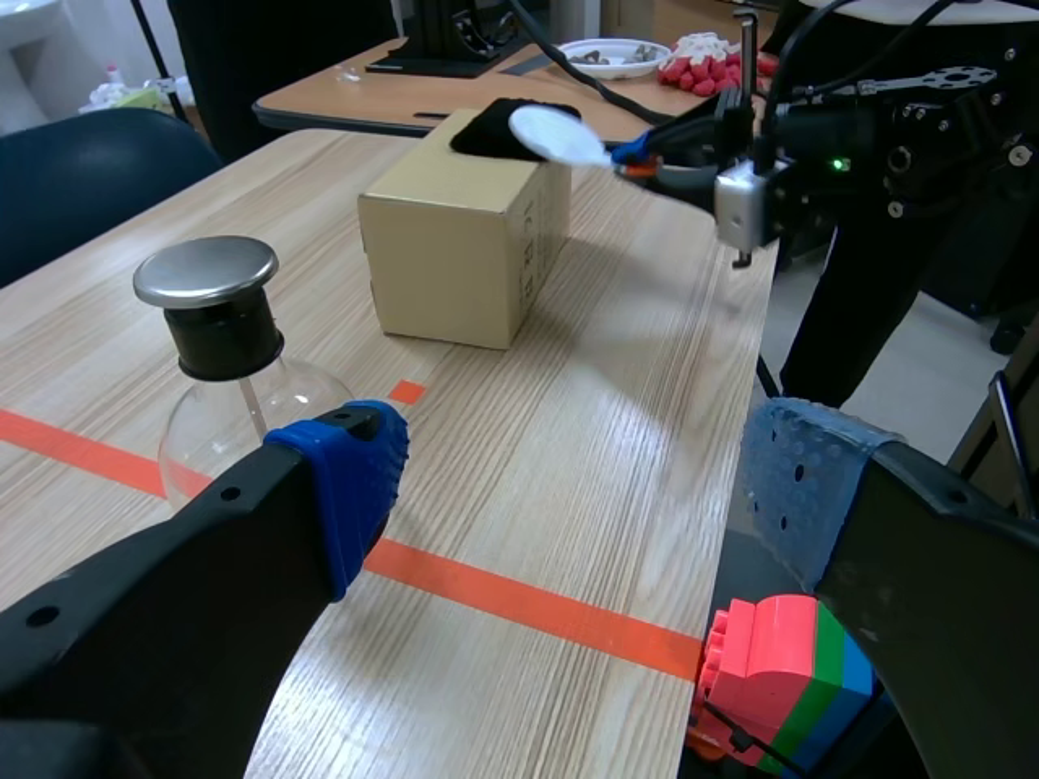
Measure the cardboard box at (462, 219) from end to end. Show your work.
Physical size ~ 13.4 cm
Endpoints: (400, 332), (496, 159)
Size in the image = sqrt((496 - 400)**2 + (332 - 159)**2) = 198 px
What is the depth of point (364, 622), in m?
0.290
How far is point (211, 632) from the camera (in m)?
0.078
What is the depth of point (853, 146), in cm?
35.9
